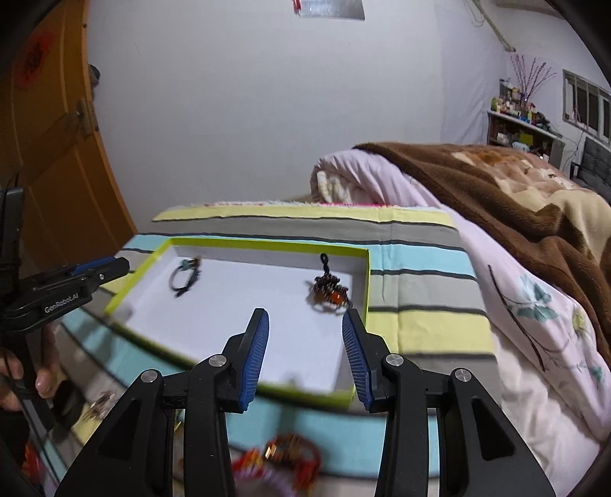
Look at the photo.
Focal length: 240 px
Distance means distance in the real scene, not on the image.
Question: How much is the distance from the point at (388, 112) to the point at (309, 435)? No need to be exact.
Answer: 155 centimeters

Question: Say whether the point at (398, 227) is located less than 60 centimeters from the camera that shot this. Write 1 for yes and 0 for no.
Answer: 1

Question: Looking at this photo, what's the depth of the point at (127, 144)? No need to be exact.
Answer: 90 centimeters

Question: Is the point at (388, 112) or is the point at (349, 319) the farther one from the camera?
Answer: the point at (388, 112)

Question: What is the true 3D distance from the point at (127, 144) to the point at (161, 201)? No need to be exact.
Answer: 41 centimeters

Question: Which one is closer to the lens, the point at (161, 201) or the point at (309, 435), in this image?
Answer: the point at (309, 435)

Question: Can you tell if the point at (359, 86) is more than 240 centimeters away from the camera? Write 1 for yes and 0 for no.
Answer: 0

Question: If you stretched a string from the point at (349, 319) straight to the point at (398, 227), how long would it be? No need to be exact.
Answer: 24 centimeters

